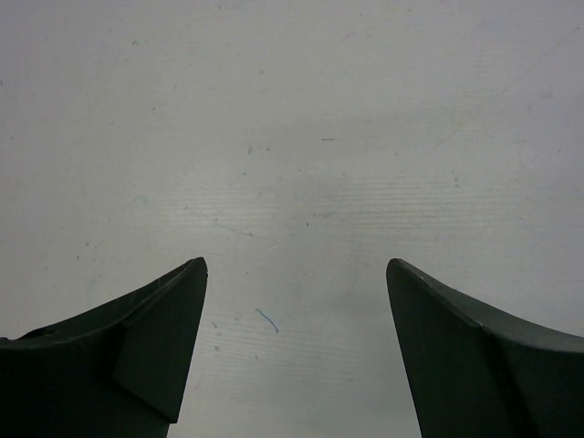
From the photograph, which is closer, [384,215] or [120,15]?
[384,215]

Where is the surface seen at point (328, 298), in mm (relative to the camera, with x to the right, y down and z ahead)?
(22, 54, 262)

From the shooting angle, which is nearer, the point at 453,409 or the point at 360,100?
the point at 453,409

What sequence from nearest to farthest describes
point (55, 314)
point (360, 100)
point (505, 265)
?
point (505, 265) → point (360, 100) → point (55, 314)

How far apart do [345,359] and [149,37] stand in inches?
12.69

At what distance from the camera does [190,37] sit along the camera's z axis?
312mm

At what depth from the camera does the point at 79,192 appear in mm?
326

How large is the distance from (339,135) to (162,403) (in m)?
0.218

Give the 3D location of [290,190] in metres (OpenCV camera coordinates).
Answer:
(-0.007, -0.026, 0.277)

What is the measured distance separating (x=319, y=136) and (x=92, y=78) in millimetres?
230

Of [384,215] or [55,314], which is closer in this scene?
[384,215]

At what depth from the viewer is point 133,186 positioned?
1.024ft

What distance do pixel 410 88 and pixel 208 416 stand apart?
0.291 m

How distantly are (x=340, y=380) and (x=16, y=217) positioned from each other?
0.335 meters

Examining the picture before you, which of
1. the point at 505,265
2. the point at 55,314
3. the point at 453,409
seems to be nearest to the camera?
the point at 453,409

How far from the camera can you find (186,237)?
0.967ft

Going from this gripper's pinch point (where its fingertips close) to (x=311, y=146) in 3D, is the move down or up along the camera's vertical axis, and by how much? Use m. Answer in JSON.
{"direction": "up", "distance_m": 0.078}

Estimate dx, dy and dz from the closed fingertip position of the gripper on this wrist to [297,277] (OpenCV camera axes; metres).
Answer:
(0.000, 0.022, 0.120)

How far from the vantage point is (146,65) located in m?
0.321

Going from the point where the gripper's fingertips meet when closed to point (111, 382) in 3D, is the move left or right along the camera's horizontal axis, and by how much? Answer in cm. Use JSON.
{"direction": "left", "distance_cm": 3.8}

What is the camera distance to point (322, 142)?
274 millimetres

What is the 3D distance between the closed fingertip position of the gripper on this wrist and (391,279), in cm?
3.9

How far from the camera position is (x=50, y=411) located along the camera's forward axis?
0.060 m

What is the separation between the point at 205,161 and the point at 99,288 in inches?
5.74

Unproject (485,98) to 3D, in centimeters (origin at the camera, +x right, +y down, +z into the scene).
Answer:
(13.0, -8.8, 24.8)

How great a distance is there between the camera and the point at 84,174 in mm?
326

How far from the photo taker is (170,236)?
29.9 centimetres
